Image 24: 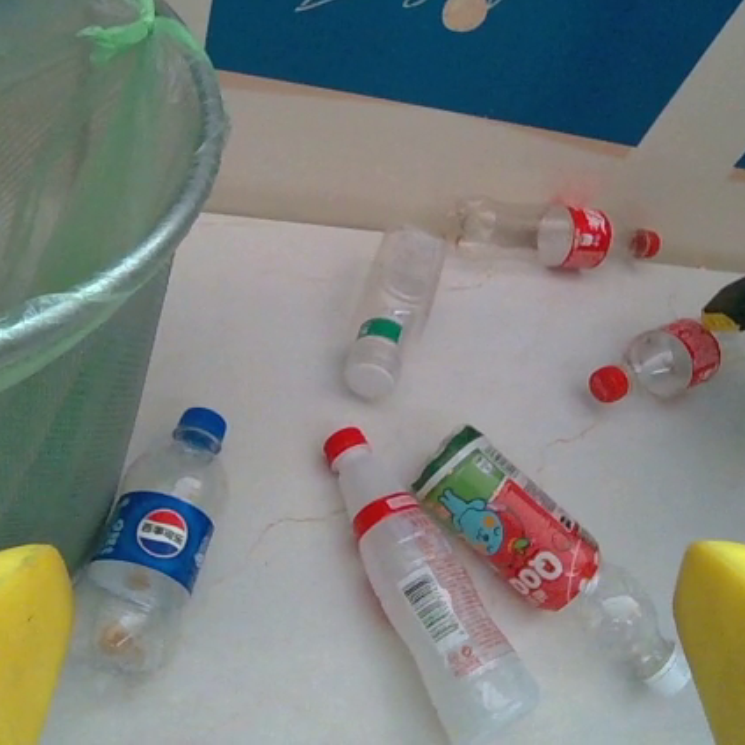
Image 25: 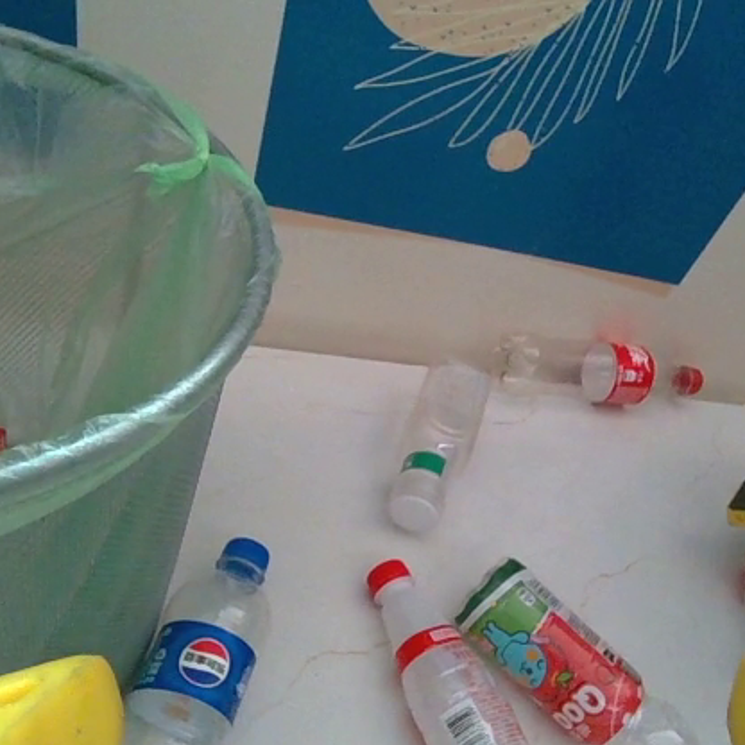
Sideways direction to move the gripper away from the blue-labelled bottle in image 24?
right
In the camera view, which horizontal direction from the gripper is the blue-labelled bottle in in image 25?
left
